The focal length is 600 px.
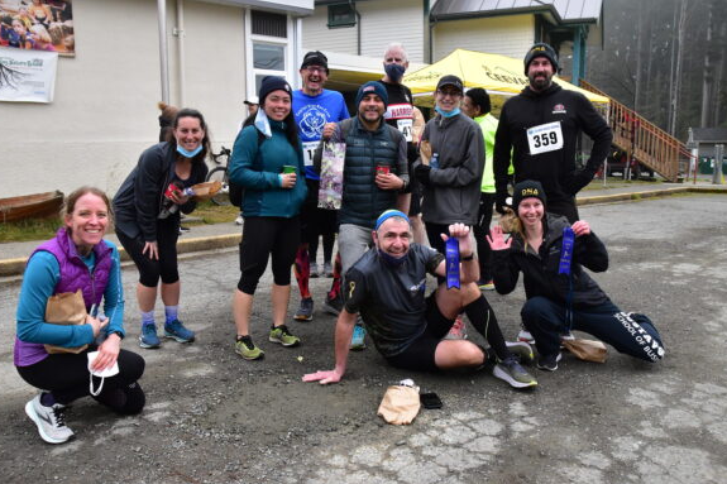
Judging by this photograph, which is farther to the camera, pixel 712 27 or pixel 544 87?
pixel 712 27

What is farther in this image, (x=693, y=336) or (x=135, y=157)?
(x=135, y=157)

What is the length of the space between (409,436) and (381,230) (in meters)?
1.23

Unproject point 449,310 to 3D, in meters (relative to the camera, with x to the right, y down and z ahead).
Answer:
(0.54, 0.43, 3.73)

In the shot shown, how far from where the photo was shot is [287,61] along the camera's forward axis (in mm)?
13409

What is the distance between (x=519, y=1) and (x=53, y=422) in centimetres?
2080

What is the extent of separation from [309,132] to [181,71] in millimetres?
7989

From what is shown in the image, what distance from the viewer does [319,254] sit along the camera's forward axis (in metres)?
7.99

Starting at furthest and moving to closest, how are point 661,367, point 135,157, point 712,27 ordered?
1. point 712,27
2. point 135,157
3. point 661,367

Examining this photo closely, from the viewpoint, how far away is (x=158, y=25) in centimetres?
1034

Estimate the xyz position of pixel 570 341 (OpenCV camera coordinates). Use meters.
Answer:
(1.43, 0.69, 4.12)

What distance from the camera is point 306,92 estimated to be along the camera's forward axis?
15.6ft

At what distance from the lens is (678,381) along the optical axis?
12.2 ft

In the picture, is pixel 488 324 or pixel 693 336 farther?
pixel 693 336

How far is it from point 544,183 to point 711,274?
3466 millimetres

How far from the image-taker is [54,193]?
9292 mm

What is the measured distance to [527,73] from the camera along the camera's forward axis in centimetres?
449

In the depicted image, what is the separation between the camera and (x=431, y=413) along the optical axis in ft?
10.8

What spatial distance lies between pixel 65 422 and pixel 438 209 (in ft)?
9.66

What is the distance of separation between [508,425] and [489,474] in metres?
0.53

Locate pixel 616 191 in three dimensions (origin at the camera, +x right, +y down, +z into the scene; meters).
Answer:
(7.12, -1.42, 16.81)

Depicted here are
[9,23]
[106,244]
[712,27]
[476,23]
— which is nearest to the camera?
[106,244]

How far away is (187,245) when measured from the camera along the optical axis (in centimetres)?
829
